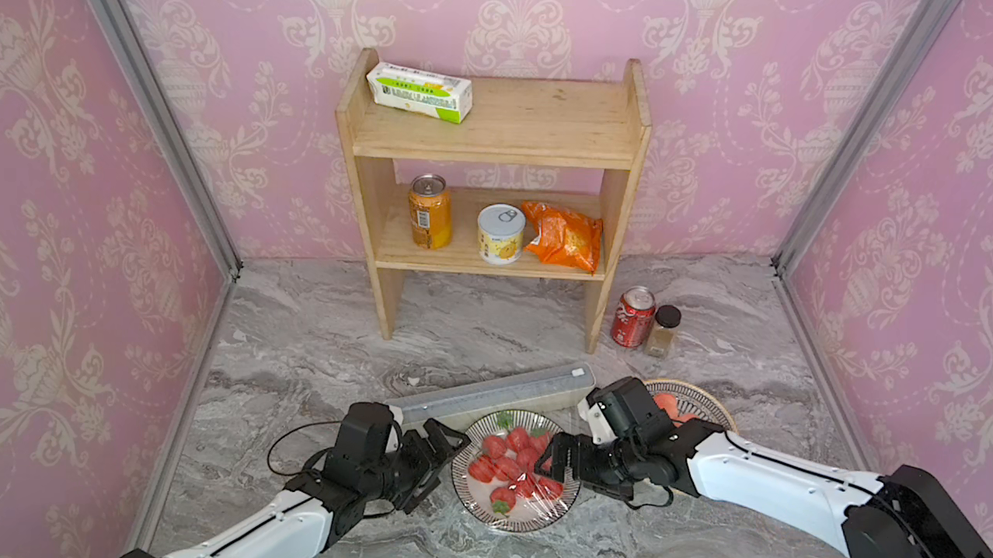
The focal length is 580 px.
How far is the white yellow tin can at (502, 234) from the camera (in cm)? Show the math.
True span ≈ 9.9 cm
Edges: (502, 203), (502, 265)
Span in the image = 265 − 203 = 62 px
Depth = focal length × true span / span in the image = 580 × 9.9 / 62 = 92.6 cm
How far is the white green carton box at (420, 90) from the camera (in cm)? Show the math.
True span ≈ 15.5 cm
Edges: (367, 77), (473, 102)
Span in the image = √((473 − 367)² + (102 − 77)²) = 109 px
Depth = focal length × true span / span in the image = 580 × 15.5 / 109 = 82.5 cm
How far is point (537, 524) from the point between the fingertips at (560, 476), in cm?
7.9
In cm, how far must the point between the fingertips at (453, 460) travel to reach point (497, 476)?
8.2
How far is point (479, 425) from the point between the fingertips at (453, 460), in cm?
9.7
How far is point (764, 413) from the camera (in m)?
1.002
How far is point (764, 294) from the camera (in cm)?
117.9
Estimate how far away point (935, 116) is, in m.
0.877
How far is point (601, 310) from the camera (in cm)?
98.3
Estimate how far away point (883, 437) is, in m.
0.976
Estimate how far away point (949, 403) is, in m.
0.843
